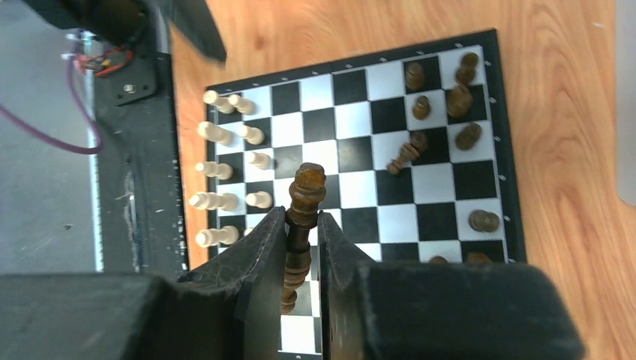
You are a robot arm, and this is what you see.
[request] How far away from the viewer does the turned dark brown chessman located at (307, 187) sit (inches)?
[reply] Its depth is about 5.2 in.
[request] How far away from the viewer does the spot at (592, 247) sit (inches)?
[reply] Approximately 9.6 in.
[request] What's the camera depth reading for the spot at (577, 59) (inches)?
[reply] I'd say 10.2 in.
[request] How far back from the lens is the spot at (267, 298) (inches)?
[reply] 3.2 in, roughly.
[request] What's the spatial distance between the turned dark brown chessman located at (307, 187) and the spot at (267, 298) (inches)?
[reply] About 2.2 in.
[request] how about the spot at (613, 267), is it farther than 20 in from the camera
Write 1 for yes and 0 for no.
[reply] 0
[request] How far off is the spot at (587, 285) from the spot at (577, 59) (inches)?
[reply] It's about 7.0 in.
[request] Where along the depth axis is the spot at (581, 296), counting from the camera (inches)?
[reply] That's 9.6 in.
